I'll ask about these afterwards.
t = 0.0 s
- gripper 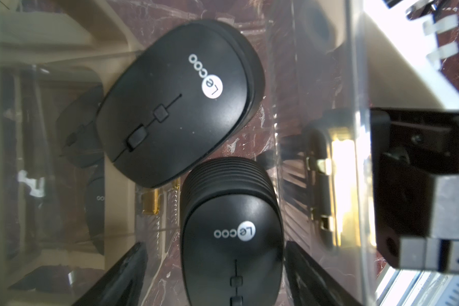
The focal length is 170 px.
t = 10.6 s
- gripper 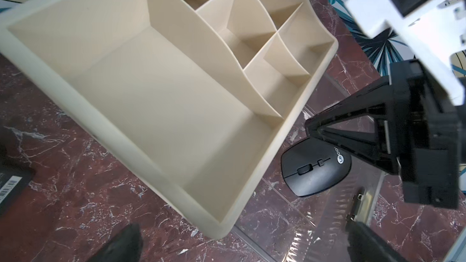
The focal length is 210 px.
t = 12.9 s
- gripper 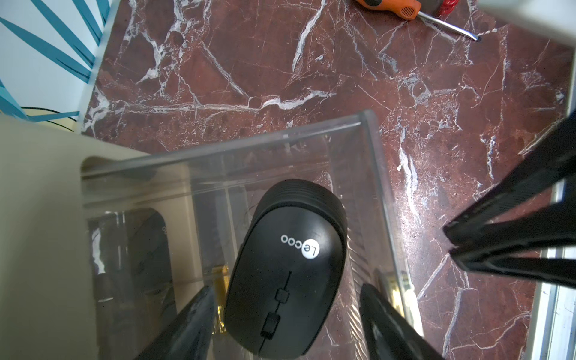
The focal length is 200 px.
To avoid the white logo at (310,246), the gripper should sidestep left.
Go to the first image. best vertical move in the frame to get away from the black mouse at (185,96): down
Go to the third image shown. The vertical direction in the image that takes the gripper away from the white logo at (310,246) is down.
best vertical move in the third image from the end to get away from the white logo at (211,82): down
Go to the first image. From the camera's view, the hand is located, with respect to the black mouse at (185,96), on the right.
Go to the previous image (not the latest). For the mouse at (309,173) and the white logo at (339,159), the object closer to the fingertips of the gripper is the mouse.
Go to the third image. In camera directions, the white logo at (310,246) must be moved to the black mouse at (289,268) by 1.1 centimetres left, 1.1 centimetres down and 0.1 centimetres forward.
